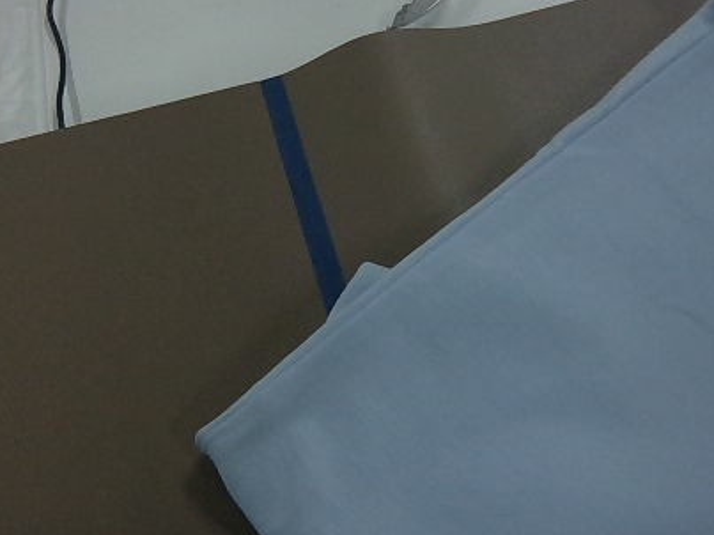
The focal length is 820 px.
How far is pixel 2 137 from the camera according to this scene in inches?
18.88

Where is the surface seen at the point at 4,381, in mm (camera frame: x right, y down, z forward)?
(-130, 42, 302)

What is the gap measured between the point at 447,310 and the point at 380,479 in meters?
0.066

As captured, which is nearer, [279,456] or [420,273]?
[279,456]

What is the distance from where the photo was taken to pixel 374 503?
277 mm

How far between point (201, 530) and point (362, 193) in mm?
140

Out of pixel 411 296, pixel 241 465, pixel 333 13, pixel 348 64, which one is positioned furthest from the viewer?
pixel 333 13

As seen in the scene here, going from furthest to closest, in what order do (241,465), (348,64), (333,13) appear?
(333,13) → (348,64) → (241,465)

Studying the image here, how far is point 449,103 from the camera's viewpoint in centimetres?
35.1

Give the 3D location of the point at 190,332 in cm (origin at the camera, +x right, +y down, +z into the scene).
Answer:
(-6.2, 2.4, 30.8)

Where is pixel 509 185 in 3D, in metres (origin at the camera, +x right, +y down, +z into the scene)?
(0.059, -0.032, 0.320)

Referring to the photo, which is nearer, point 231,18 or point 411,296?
point 411,296

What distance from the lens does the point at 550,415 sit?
288mm

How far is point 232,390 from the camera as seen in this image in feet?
0.977

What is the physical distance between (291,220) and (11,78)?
27.4 centimetres

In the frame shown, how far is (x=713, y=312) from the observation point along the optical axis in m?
0.304

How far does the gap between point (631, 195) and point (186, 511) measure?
0.204 metres

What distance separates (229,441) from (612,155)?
0.188 meters

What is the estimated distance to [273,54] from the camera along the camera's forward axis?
1.656 feet

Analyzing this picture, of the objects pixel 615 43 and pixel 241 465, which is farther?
pixel 615 43

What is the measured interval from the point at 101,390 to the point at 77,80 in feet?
0.884

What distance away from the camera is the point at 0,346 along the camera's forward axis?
1.012 ft

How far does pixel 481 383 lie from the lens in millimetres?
295
